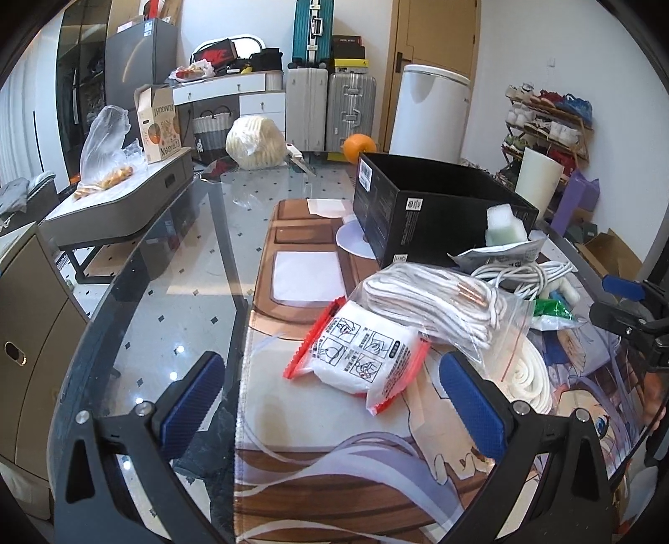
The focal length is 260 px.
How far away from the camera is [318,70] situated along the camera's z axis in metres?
1.370

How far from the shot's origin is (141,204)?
2.135ft

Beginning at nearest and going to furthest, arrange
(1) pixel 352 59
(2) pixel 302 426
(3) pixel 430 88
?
(2) pixel 302 426, (3) pixel 430 88, (1) pixel 352 59

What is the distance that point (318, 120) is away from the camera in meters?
1.627

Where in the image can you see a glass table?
(174,267)

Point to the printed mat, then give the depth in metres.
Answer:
(300, 422), 0.121 metres

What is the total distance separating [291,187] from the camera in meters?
0.357

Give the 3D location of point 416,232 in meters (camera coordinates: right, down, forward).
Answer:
(0.067, -0.037, 0.199)

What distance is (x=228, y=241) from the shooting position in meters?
0.248

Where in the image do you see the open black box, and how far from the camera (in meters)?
[443, 205], 0.184 meters

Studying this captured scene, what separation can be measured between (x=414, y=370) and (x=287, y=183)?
12.84 inches

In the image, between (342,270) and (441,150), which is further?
(441,150)

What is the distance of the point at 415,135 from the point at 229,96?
184.9 cm

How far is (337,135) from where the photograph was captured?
5.645 ft

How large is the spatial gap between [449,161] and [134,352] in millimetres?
537

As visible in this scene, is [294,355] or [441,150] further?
[441,150]

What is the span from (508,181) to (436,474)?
203.1 centimetres

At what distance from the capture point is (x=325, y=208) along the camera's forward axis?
306mm

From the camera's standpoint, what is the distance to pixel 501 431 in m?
0.054

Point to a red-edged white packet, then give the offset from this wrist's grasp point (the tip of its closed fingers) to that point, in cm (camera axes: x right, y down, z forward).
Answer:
[359,355], offset (1.4, 0.6, 0.0)

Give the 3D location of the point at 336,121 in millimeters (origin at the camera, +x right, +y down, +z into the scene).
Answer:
(25, -1149, 1647)
